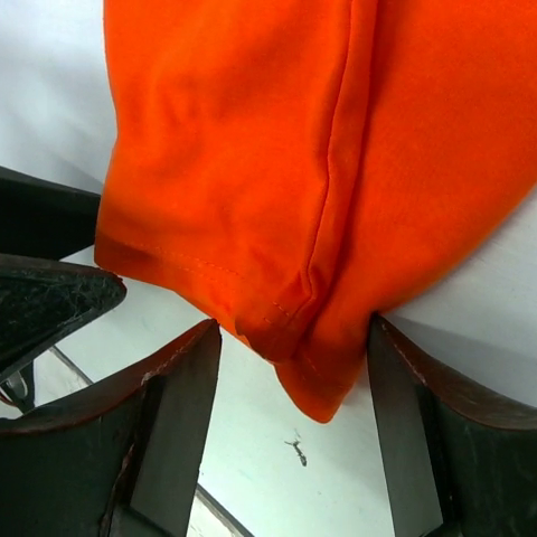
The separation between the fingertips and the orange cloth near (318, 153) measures 5.8 centimeters.
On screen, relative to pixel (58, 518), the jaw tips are higher.
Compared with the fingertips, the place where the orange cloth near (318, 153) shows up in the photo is higher.
